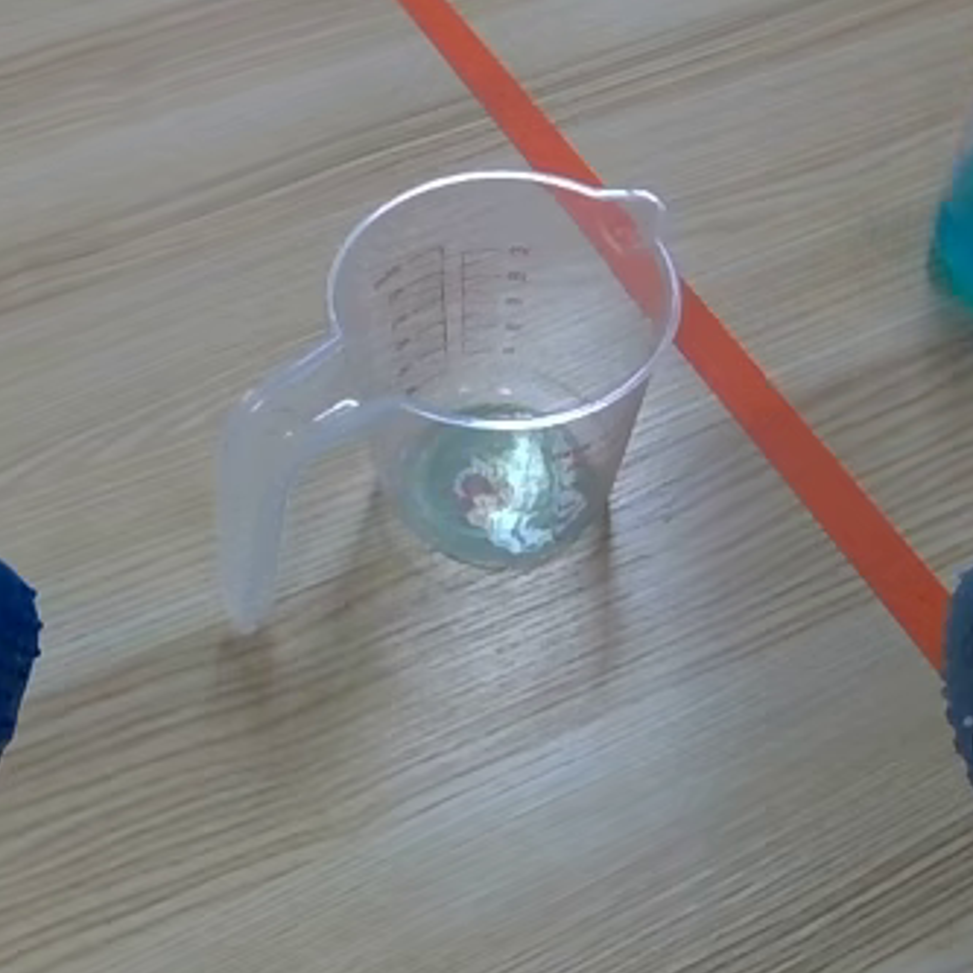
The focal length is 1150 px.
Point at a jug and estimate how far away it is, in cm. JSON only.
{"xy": [498, 302], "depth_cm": 35.8}
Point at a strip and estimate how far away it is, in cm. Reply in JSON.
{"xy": [901, 580], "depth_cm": 35.1}
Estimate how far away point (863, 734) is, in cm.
32.5
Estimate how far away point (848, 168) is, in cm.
45.3
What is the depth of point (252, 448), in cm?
30.0
